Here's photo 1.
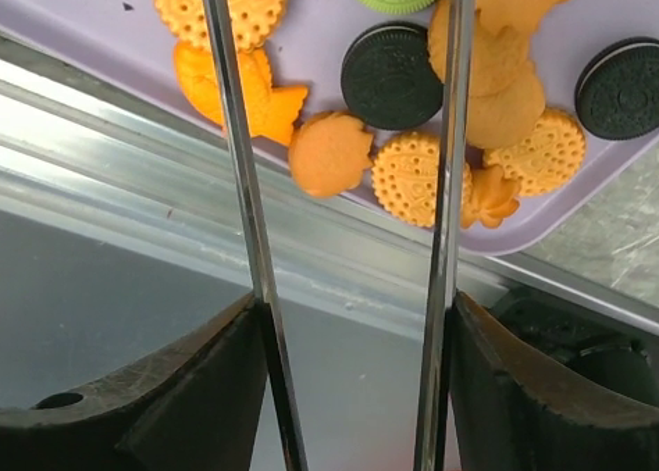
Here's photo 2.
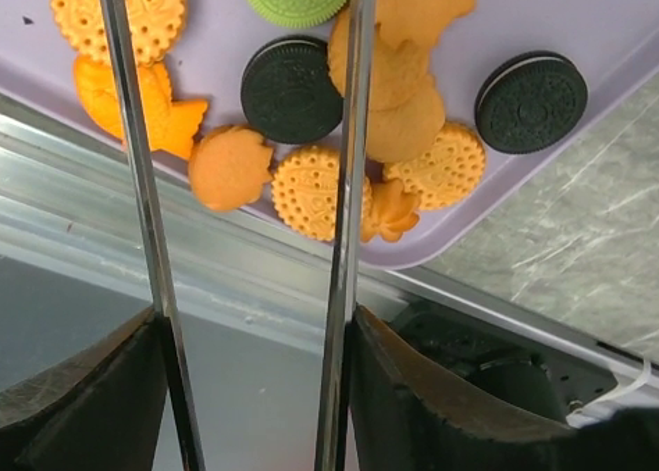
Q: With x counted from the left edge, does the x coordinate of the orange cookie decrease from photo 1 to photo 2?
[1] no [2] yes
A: [2]
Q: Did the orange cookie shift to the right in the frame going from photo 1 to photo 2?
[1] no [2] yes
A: [1]
